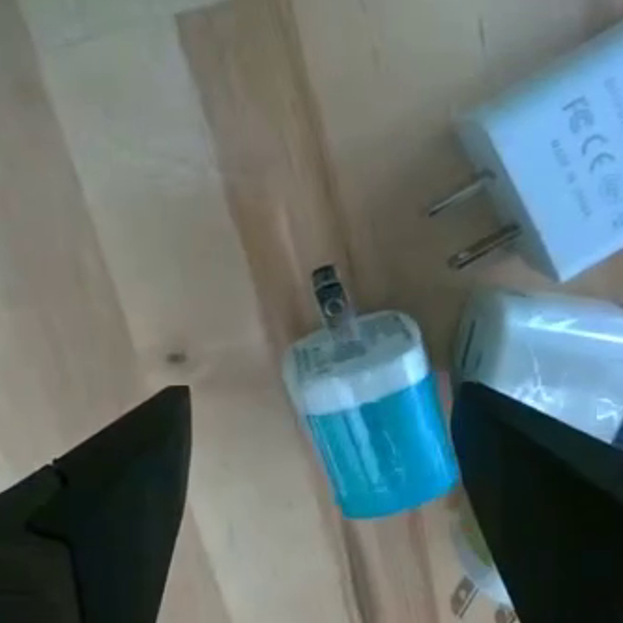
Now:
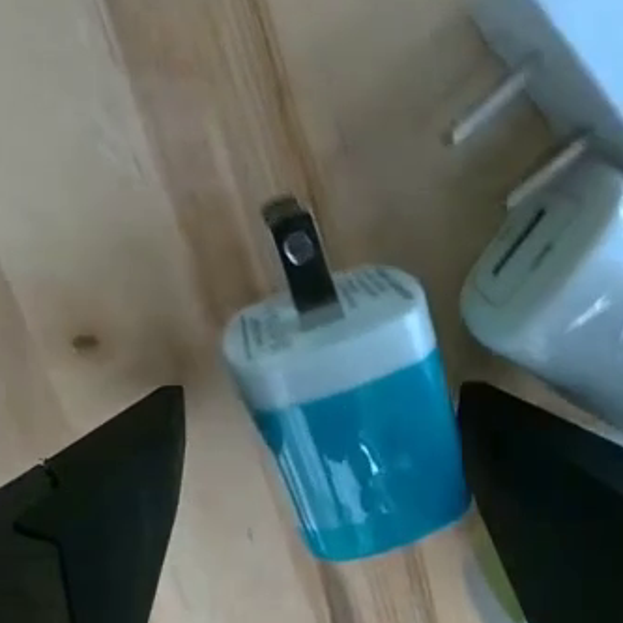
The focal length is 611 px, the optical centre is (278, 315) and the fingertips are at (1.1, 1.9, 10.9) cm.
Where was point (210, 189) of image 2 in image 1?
[274, 249]
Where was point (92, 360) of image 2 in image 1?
[181, 371]
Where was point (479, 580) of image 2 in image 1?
[461, 536]
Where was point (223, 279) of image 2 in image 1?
[280, 314]
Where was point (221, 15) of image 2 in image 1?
[288, 130]
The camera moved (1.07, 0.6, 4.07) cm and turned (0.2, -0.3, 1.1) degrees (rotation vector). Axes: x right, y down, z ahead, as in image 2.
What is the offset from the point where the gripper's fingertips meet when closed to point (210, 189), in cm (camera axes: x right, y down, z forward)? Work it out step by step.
Same point in image 1: (274, 249)
Lens distortion: small
Without the rotation = (274, 249) rotated by (-0.2, 0.3, -1.1) degrees = (276, 251)
Shift in x = 276 - 210 = 66 px
Pixels from centre = 276 - 278 = -2 px
Depth = (focal length × move right - pixels from centre × move ahead) / shift = (611 × 1.07 - (-2) × 4.07) / 66 = (653.77 - (-8.14)) / 66 = 661.91 / 66 = 10.0 cm
Right of the camera = (x - centre x) × depth / focal length = (210 - 278) × 10.0 / 611 = -1.1 cm
Down from the camera = (y - centre y) × depth / focal length = (189 - 315) × 10.0 / 611 = -2.1 cm
Offset = (right, down, depth) - fingertips = (-1.1, -2.1, 10.0) - (1.1, 1.9, 10.9) = (-2.2, -4.0, -0.9) cm
Between the fingers? no
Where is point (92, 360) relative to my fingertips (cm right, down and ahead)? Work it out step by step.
Same point in image 1: (181, 371)
Lens distortion: small
Without the rotation = (181, 371) rotated by (-0.2, 0.3, -1.1) degrees = (185, 375)
Shift in x = 185 - 92 = 93 px
Pixels from centre = 185 - 278 = -93 px
Depth = (focal length × move right - pixels from centre × move ahead) / shift = (611 × 1.07 - (-93) × 4.07) / 93 = (653.77 - (-378.51)) / 93 = 1032.28 / 93 = 11.1 cm
Right of the camera = (x - centre x) × depth / focal length = (92 - 278) × 11.1 / 611 = -3.4 cm
Down from the camera = (y - centre y) × depth / focal length = (360 - 315) × 11.1 / 611 = 0.8 cm
Offset = (right, down, depth) - fingertips = (-3.4, 0.8, 11.1) - (1.1, 1.9, 10.9) = (-4.5, -1.1, 0.2) cm
Between the fingers? maybe
